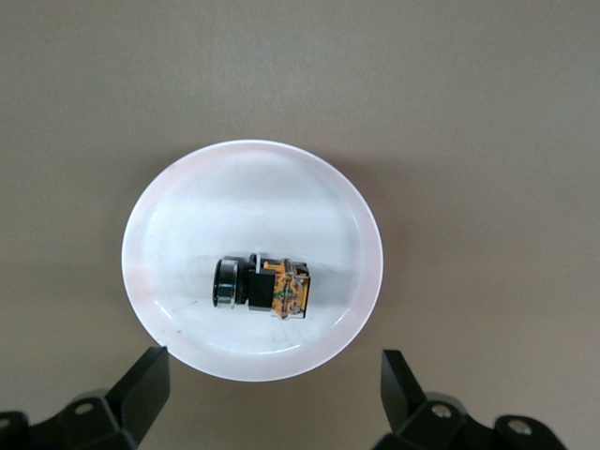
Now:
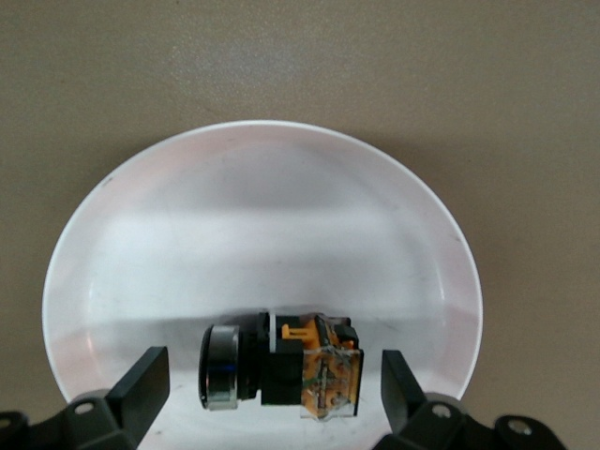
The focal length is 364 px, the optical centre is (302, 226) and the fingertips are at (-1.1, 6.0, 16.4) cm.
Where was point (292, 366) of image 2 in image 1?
[268, 283]
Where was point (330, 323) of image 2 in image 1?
[293, 264]
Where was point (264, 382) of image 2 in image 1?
[251, 293]
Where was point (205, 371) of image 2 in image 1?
[217, 283]
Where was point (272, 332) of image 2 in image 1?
[257, 264]
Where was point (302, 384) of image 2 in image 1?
[273, 295]
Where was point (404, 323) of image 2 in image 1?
[339, 269]
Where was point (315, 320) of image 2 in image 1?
[284, 261]
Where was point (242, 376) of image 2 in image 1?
[238, 288]
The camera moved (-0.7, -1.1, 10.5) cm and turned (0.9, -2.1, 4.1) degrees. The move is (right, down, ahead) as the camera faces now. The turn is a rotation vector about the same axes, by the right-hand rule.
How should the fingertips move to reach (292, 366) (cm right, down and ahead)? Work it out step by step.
Match in image 1: (268, 283)
Lens distortion: small
Without the rotation = (268, 283) rotated by (-0.9, 2.1, -4.1) degrees = (286, 291)
Shift in y = 291 - 366 = -75 px
Pixels from centre = 291 - 226 = 65 px
Depth = (focal length * move down - pixels from centre * move ahead) / shift = (364 * (-1.1) - 65 * 10.5) / (-75) = (-400.4 - 682.5) / (-75) = -1082.9 / (-75) = 14.4 cm
Right of the camera = (x - centre x) * depth / focal length = (292 - 302) * 14.4 / 364 = -0.4 cm
Down from the camera = (y - centre y) * depth / focal length = (366 - 226) * 14.4 / 364 = 5.5 cm
Offset = (right, down, depth) - fingertips = (-0.4, 5.5, 14.4) - (-1.1, 6.0, 16.4) = (0.7, -0.5, -2.0) cm
Between the fingers? yes
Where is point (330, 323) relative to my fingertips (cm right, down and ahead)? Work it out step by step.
Match in image 1: (293, 264)
Lens distortion: small
Without the rotation = (293, 264) rotated by (-0.9, 2.1, -4.1) degrees = (309, 270)
Shift in y = 270 - 323 = -53 px
Pixels from centre = 270 - 226 = 44 px
Depth = (focal length * move down - pixels from centre * move ahead) / shift = (364 * (-1.1) - 44 * 10.5) / (-53) = (-400.4 - 462) / (-53) = -862.4 / (-53) = 16.3 cm
Right of the camera = (x - centre x) * depth / focal length = (330 - 302) * 16.3 / 364 = 1.3 cm
Down from the camera = (y - centre y) * depth / focal length = (323 - 226) * 16.3 / 364 = 4.3 cm
Offset = (right, down, depth) - fingertips = (1.3, 4.3, 16.3) - (-1.1, 6.0, 16.4) = (2.4, -1.7, -0.1) cm
Between the fingers? maybe
